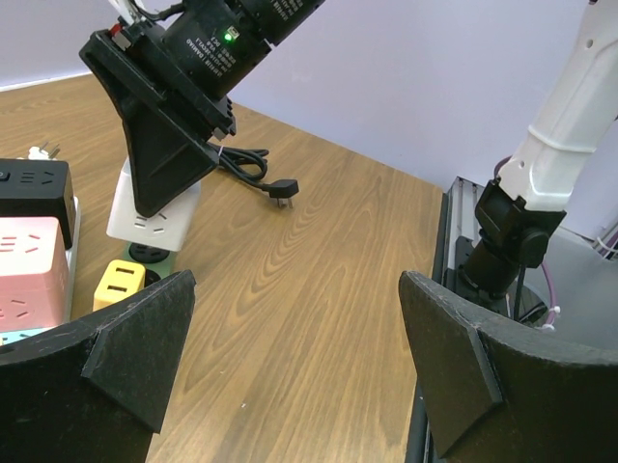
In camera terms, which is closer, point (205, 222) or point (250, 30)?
point (250, 30)

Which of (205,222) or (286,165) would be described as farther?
(286,165)

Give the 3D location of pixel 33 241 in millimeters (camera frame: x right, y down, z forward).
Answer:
(-196, 3, 263)

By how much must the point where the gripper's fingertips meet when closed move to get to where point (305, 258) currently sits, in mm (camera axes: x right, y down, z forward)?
(-2, 10, 319)

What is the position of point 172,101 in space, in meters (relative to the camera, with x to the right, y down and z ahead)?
(-0.092, -0.089, 0.247)

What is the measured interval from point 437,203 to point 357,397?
0.445 meters

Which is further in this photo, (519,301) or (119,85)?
(519,301)

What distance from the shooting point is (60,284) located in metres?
0.281

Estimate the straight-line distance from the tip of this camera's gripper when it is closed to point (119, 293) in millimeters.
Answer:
170

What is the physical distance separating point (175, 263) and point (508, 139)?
24.49 inches

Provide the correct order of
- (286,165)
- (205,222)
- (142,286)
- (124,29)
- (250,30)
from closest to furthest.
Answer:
(124,29) < (250,30) < (142,286) < (205,222) < (286,165)

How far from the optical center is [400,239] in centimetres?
55.7

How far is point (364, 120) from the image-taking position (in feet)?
2.487

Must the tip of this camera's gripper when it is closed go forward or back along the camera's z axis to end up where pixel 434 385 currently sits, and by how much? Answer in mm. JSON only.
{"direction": "back", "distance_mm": 39}

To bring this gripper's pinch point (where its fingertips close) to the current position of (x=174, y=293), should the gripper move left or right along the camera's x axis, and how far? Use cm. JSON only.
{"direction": "left", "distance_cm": 4.1}

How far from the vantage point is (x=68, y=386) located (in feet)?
0.237

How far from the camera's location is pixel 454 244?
57.3 cm

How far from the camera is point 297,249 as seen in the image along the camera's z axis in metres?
0.476

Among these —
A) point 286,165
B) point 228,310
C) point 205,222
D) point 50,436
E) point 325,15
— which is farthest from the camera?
point 325,15

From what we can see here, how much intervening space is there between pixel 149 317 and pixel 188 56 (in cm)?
20.0

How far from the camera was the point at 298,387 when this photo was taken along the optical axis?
330 millimetres

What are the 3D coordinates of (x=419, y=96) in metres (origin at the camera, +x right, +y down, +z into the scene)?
(0.201, -0.262, 0.703)

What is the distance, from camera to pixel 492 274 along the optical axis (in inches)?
18.64

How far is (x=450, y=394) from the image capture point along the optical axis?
97 millimetres

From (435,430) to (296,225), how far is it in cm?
41.6

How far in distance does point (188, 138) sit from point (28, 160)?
187 mm

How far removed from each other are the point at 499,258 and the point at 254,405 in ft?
1.098
